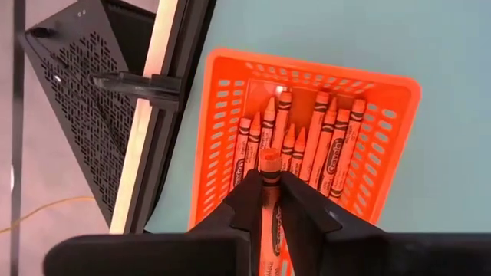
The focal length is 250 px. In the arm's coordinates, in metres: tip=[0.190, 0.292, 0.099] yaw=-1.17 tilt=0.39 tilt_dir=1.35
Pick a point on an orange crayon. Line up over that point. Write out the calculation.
Orange crayon: pixel (270, 164)
Going straight down, the gripper lands at: (296, 152)
Gap right in the image ≈ 0.002 m
Gap up in the image ≈ 0.011 m (measured parallel to the ground, though from here the point appears below the landing spot)
Image right, in the arm's axes = (cos(yaw), sin(yaw)) = (cos(-1.17), sin(-1.17)) = (0.390, -0.921)
Image up, in the arm's axes = (-sin(yaw), cos(yaw)) = (0.921, 0.390)
Move = gap right × image right + gap up × image up = 0.002 × (0.390, -0.921) + 0.011 × (0.921, 0.390) = (0.011, 0.002) m
Target = tip + move = (0.190, 0.292) + (0.011, 0.002) = (0.201, 0.294) m
Length of the move = √(0.011² + 0.002²) = 0.011 m
Already lined up (within 0.02 m)? 0.011 < 0.02, so yes
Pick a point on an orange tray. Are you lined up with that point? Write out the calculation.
Orange tray: pixel (383, 85)
Going straight down, the gripper lands at: (296, 152)
Gap right in the image ≈ 0.049 m
Gap up in the image ≈ 0.044 m
Image right, in the arm's axes = (cos(yaw), sin(yaw)) = (cos(-1.17), sin(-1.17)) = (0.390, -0.921)
Image up, in the arm's axes = (-sin(yaw), cos(yaw)) = (0.921, 0.390)
Move = gap right × image right + gap up × image up = 0.049 × (0.390, -0.921) + 0.044 × (0.921, 0.390) = (0.060, -0.028) m
Target = tip + move = (0.190, 0.292) + (0.060, -0.028) = (0.250, 0.264) m
Length of the move = √(0.060² + (-0.028)²) = 0.066 m
Lined up (within 0.02 m)? 0.066 ≥ 0.02, so no
